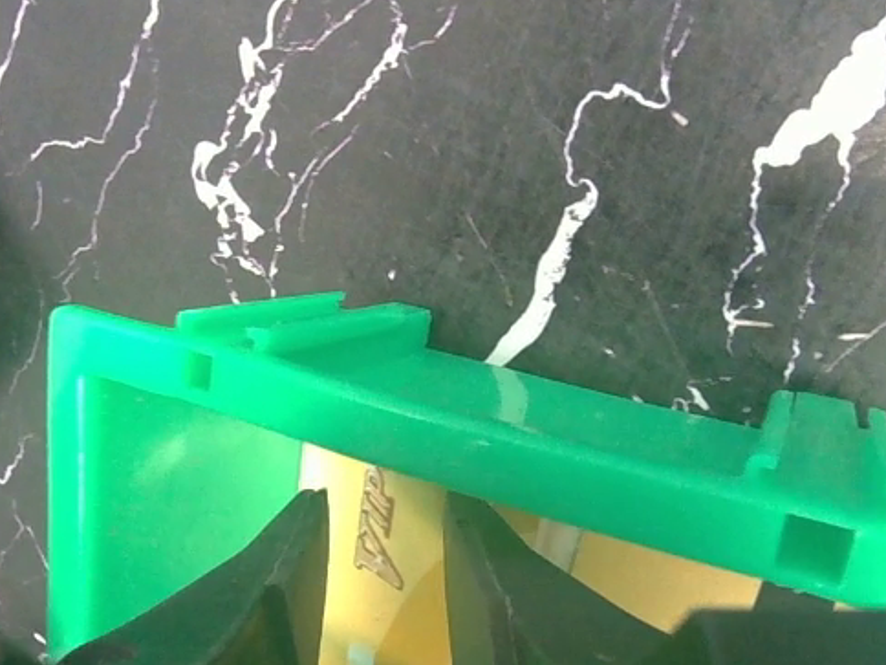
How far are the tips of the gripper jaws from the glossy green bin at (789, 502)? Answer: roughly 80mm
